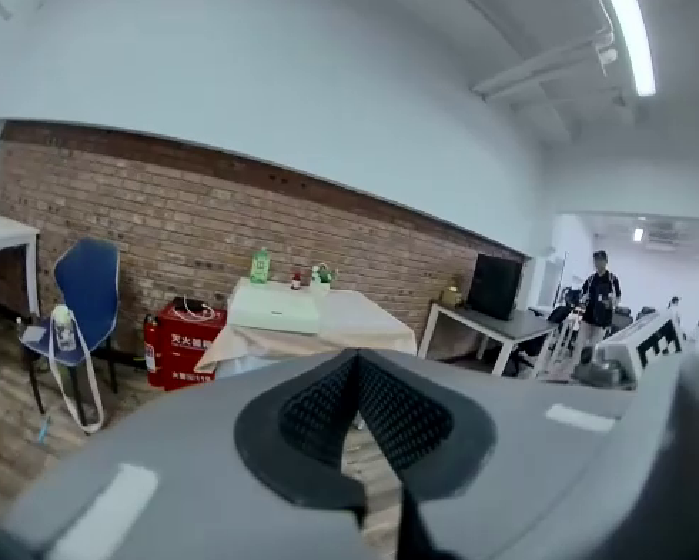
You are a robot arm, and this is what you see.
Input: Determine whether the point at (305, 177) is located at a distance greater than 0.7 m from the camera.
Output: Yep
Input: Distance of the point at (488, 236) from the lens? No need to be exact.
Output: 1.9 m
Input: What's the camera depth reading for the point at (248, 297)? No need to be exact.
Output: 0.8 m
Input: Camera distance of the point at (358, 55)? No need to be exact.
Output: 1.0 m
